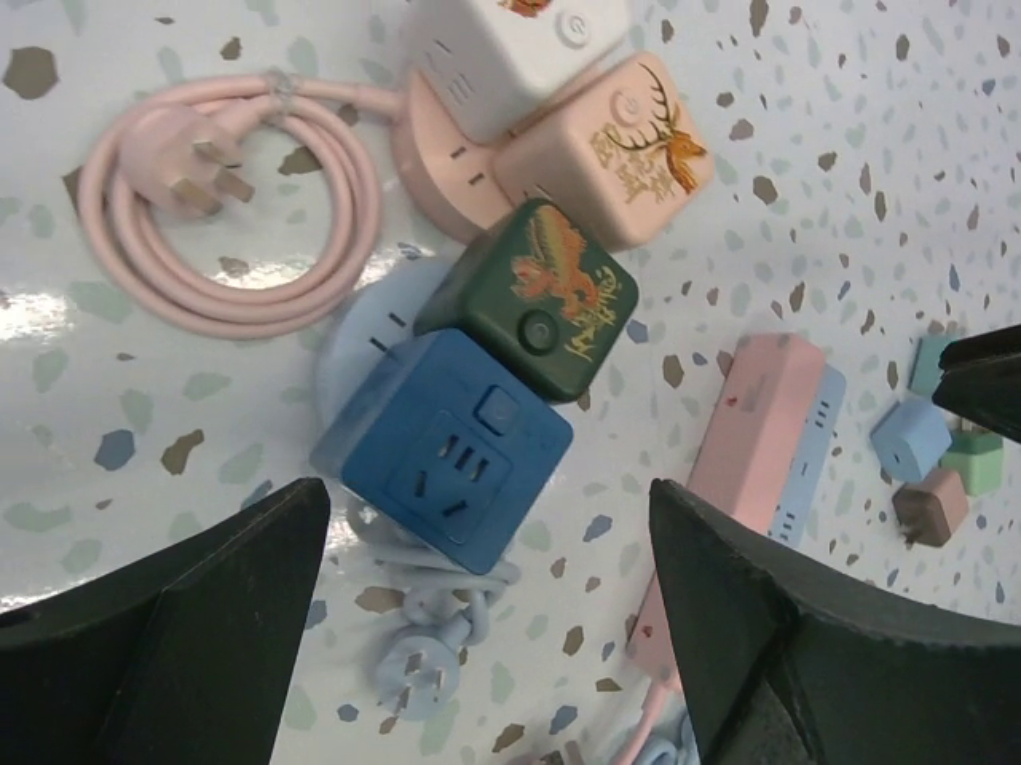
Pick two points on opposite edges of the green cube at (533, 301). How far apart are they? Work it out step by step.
Actual span ≈ 5.4 cm
Edges: (497, 359), (578, 230)
Apparent span = √((578 − 497)² + (359 − 230)²) = 152 px
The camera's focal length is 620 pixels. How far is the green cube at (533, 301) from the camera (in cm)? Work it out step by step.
Depth = focal length × actual span ÷ apparent span = 620 × 5.4 ÷ 152 = 22.0 cm
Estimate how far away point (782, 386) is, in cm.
33.2
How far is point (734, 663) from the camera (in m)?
0.091
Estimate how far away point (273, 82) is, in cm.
23.7
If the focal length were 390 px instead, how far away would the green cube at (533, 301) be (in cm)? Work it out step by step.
Depth = focal length × actual span ÷ apparent span = 390 × 5.4 ÷ 152 = 13.9 cm
